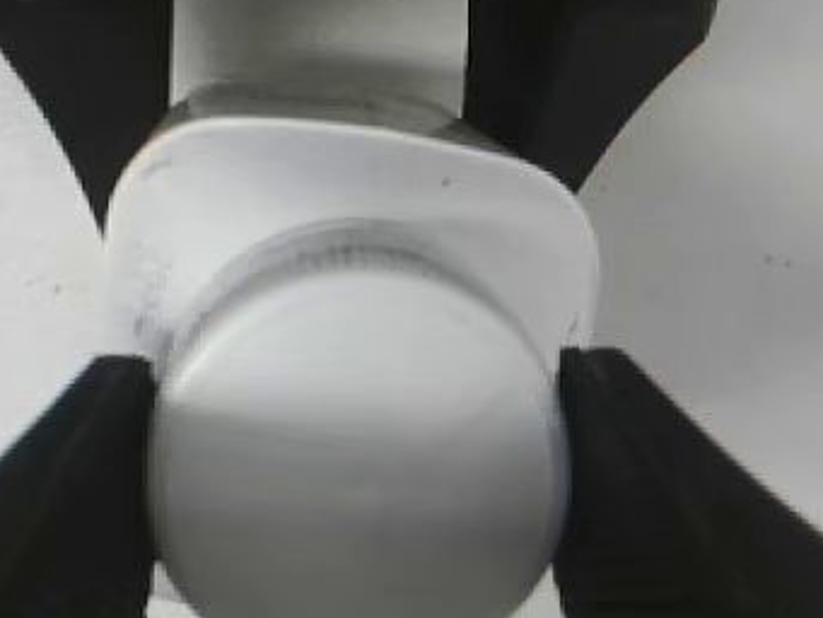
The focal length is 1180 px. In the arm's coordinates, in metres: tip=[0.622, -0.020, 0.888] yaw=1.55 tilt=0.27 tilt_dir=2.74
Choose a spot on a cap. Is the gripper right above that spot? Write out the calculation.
Cap: pixel (351, 488)
Where the gripper would land: (358, 438)
Gap right in the picture: about -0.003 m
Gap up in the picture: about 0.004 m
Picture right, in the arm's axes = (cos(yaw), sin(yaw)) = (cos(1.55), sin(1.55)) = (0.021, 1.000)
Picture up, in the arm's axes = (-sin(yaw), cos(yaw)) = (-1.000, 0.021)
Move = gap right * picture right + gap up * picture up = -0.003 * (0.021, 1.000) + 0.004 * (-1.000, 0.021) = (-0.004, -0.003) m
Target = tip + move = (0.622, -0.020) + (-0.004, -0.003) = (0.618, -0.023) m
Length of the move = sqrt((-0.004)^2 + (-0.003)^2) = 0.005 m
Lined up (within 0.02 m)? 0.005 < 0.02, so yes
